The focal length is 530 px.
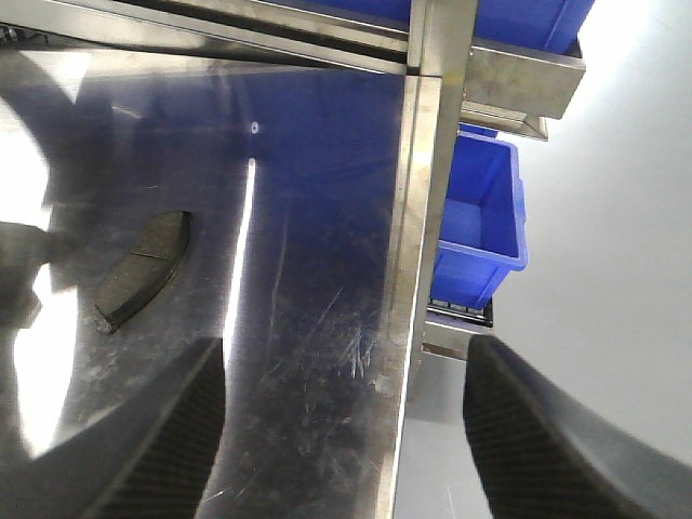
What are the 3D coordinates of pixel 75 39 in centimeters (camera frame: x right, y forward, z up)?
(-32.3, 64.6, 24.2)

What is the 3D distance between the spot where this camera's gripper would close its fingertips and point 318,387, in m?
0.223

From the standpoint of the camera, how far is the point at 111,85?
1.879 feet

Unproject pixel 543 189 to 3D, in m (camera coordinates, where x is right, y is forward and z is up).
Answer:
(0.622, 1.689, 0.161)

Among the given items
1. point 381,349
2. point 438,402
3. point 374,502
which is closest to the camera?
point 374,502

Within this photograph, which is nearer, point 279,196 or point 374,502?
point 374,502

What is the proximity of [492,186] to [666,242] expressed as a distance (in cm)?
66.5

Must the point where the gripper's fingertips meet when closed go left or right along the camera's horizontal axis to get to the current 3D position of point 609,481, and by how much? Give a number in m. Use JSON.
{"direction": "right", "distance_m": 0.032}

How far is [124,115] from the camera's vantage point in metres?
0.538

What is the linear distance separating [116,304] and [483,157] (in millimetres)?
1020

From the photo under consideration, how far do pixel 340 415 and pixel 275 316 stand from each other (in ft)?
0.281

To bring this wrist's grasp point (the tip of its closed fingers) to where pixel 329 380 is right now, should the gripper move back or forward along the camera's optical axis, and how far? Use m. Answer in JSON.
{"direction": "forward", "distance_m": 0.217}

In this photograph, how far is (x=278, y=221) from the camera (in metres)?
0.436

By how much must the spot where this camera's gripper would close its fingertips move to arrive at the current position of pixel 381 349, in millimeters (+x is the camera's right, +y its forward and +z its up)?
(23, 232, -42)

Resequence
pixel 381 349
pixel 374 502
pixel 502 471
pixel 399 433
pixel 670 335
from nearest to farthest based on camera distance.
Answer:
1. pixel 502 471
2. pixel 374 502
3. pixel 399 433
4. pixel 381 349
5. pixel 670 335

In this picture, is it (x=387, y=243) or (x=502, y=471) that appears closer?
(x=502, y=471)

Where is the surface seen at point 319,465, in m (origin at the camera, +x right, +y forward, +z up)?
(-0.015, 0.302, -0.126)

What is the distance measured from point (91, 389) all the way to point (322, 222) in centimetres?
20.3

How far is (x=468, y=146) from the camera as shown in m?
1.227

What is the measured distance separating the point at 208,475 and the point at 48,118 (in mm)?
531

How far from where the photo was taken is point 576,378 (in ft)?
4.130

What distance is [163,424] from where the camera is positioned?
82mm

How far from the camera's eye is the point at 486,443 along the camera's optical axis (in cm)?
10.7

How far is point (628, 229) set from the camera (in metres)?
1.590

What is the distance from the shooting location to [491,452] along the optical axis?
0.104 meters

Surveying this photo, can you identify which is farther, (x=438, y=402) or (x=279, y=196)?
(x=438, y=402)

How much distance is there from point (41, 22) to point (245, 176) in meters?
0.369
